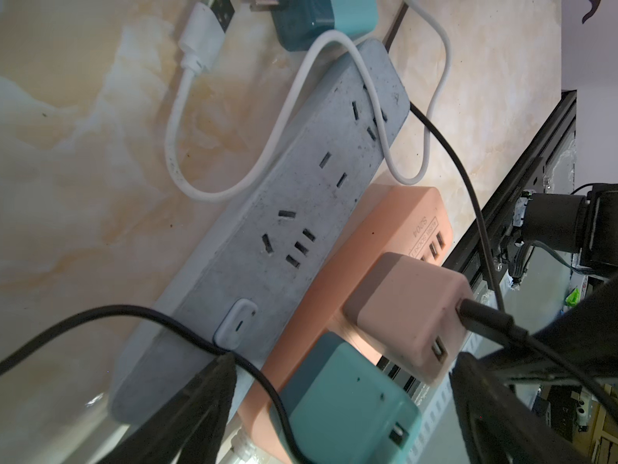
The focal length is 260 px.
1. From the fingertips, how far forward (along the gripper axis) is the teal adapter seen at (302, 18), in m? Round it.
About 0.07 metres along the axis.
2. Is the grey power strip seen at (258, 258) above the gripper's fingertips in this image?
Yes.
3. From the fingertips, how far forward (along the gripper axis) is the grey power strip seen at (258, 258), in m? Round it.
About 0.02 metres along the axis.
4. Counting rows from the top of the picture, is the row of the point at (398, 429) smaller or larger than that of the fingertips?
The row number is larger for the point at (398, 429).
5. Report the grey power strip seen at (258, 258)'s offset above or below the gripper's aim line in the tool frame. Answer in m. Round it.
The gripper should go 0.03 metres up.
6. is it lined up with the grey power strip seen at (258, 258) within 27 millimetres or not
no
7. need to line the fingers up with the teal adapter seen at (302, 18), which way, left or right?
Left!
